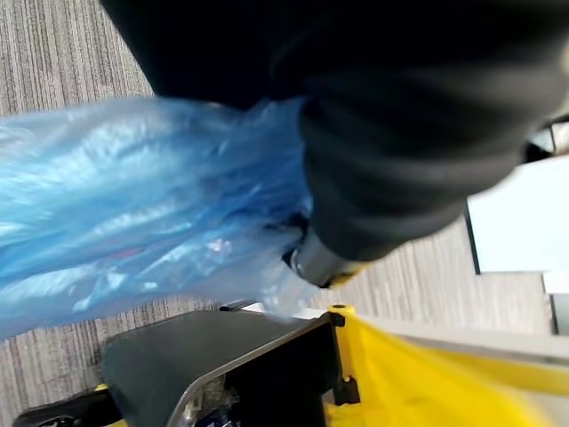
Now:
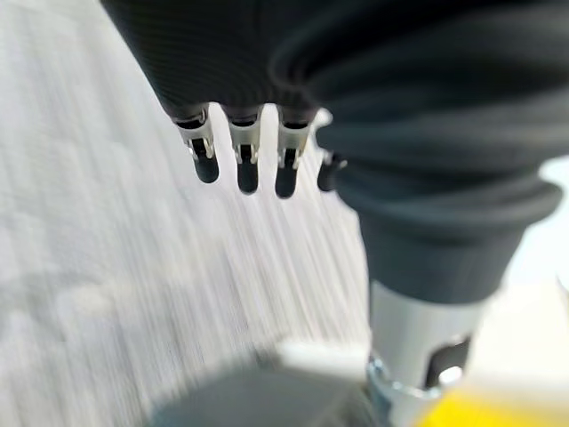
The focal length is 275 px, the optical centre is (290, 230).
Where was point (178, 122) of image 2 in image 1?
moved
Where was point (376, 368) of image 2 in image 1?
moved
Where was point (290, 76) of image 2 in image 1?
on the gripper
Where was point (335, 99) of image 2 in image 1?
on the gripper
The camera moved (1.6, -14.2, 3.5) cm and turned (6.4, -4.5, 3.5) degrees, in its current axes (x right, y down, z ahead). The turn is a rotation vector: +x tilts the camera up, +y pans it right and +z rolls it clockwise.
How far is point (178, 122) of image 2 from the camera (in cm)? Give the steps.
Match in image 1: it moved, so can't triangulate
Depth by eye ≈ 14.6 cm
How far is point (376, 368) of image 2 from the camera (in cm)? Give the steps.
Match in image 1: it moved, so can't triangulate
Depth by eye ≈ 14.7 cm
